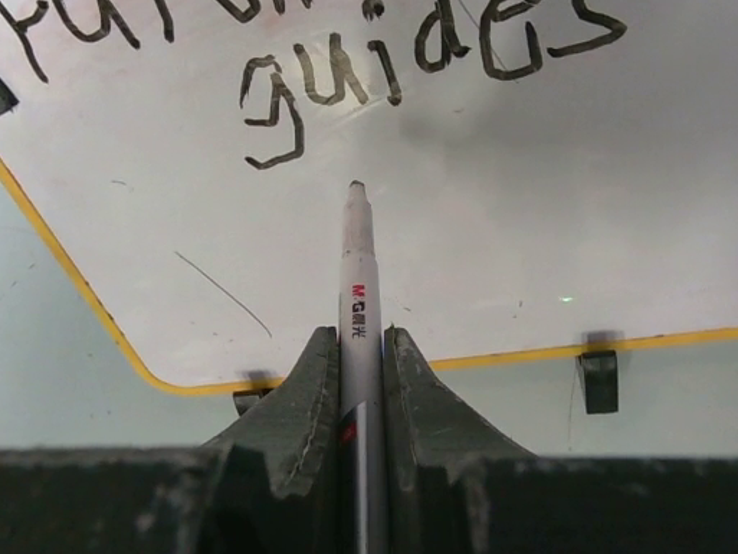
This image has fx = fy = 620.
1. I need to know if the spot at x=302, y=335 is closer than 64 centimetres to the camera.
yep
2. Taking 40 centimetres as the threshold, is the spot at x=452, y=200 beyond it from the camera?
nope
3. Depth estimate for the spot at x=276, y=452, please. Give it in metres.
about 0.075 metres
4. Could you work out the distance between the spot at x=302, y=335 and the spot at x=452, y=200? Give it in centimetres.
about 8.8 centimetres
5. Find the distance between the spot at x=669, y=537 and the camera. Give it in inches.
about 1.3 inches
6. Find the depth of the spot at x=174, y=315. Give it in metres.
about 0.257 metres
